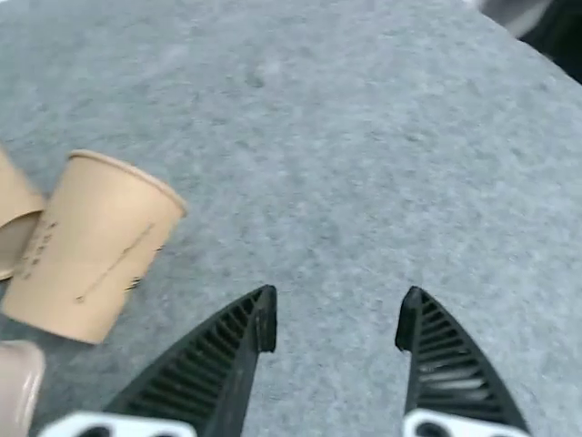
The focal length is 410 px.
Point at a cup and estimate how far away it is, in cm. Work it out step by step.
Location: (92, 245)
Endpoints: (58, 334), (135, 167)
Size in pixels = √((135 − 58)² + (334 − 167)²) = 184 px
True size ≈ 8.7 cm
Distance from the camera = focal length × true size ÷ size in pixels = 410 × 8.7 ÷ 184 = 19.4 cm
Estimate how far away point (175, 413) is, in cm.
8.0
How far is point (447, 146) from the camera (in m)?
0.311
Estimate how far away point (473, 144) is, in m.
0.313
